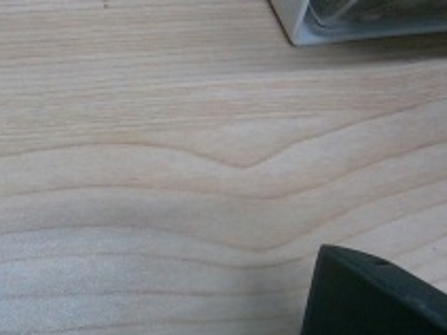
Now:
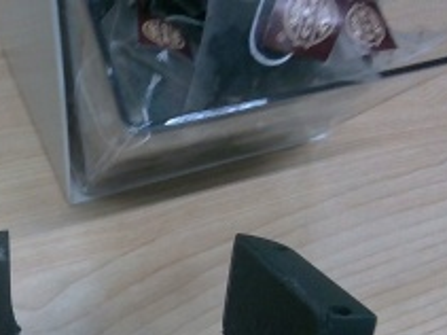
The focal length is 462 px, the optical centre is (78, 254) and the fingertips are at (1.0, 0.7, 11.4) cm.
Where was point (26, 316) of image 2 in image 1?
[224, 175]
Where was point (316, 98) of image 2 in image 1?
out of view
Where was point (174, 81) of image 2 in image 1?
out of view
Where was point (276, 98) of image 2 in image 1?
out of view
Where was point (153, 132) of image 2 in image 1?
out of view
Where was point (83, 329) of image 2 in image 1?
[315, 204]
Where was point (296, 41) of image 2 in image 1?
out of view
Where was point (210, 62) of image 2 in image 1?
out of view
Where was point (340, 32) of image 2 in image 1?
out of view
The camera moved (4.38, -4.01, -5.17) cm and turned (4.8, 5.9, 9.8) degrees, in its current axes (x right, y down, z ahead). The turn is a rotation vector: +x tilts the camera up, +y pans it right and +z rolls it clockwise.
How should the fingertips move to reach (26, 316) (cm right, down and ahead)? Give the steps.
Same point in image 1: (224, 175)
Lens distortion: small
Without the rotation = (224, 175) rotated by (-4.8, -5.9, -9.8) degrees = (160, 197)
Shift in x = 160 - 26 = 134 px
Pixels from centre = 160 - 78 = 82 px
Depth = (focal length × move right - pixels from centre × move ahead) / shift = (462 × 4.38 - 82 × (-5.17)) / 134 = (2023.56 - (-423.94)) / 134 = 2447.5 / 134 = 18.3 cm
Right of the camera = (x - centre x) × depth / focal length = (26 - 78) × 18.3 / 462 = -2.1 cm
Down from the camera = (y - centre y) × depth / focal length = (316 - 254) × 18.3 / 462 = 2.5 cm
From the fingertips = (right, down, depth) - fingertips = (-2.1, 2.5, 18.3) - (1.0, 0.7, 11.4) = (-3.1, 1.8, 6.9) cm
Between the fingers? no
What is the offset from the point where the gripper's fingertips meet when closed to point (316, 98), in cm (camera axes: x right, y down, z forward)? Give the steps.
Same point in image 1: out of view, so can't triangulate
Estimated depth ≈ 14.0 cm
Right of the camera = (x - centre x) × depth / focal length = (316 - 78) × 14.0 / 462 = 7.2 cm
Down from the camera = (y - centre y) × depth / focal length = (98 - 254) × 14.0 / 462 = -4.7 cm
From the fingertips = (right, down, depth) - fingertips = (7.2, -4.7, 14.0) - (1.0, 0.7, 11.4) = (6.2, -5.4, 2.6) cm
Between the fingers? no
